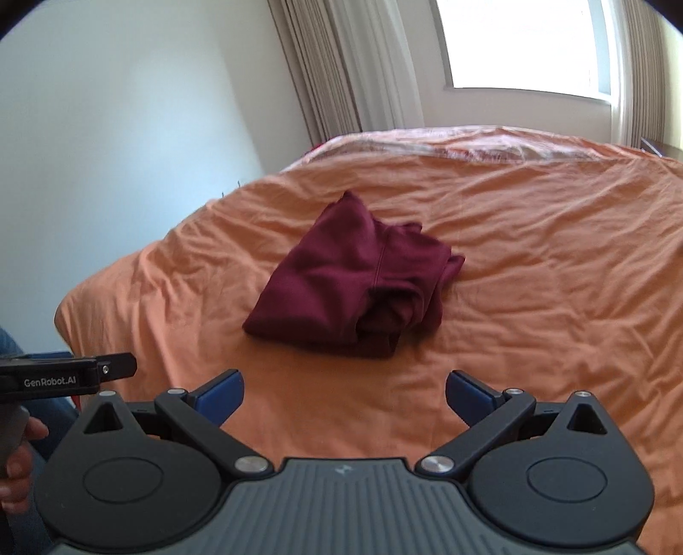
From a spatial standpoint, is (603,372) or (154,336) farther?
(154,336)

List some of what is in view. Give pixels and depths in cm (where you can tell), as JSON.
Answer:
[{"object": "wrinkled orange bedspread", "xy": [555, 278], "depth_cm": 39.6}, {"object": "bright window", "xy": [525, 43]}, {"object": "dark maroon knit garment", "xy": [357, 286], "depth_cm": 41.1}]

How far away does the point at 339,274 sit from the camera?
0.442 m

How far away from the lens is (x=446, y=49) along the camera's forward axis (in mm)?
1871

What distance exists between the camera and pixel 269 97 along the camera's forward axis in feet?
7.362

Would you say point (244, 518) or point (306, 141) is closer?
point (244, 518)

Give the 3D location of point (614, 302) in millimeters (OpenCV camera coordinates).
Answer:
(374, 7, 321)

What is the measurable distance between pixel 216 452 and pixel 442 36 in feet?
9.386

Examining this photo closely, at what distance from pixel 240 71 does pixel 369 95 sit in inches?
44.36

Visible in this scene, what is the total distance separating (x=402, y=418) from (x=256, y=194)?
0.703m

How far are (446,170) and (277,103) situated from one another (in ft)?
7.616

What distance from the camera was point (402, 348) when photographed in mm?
382

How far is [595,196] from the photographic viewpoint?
481 millimetres

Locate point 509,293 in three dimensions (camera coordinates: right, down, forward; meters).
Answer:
(0.230, -0.006, 0.400)

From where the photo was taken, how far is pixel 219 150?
6.377 feet

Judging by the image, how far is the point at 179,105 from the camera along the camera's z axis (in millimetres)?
1552

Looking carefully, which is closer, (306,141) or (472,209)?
(472,209)

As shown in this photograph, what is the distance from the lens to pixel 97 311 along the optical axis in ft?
1.678
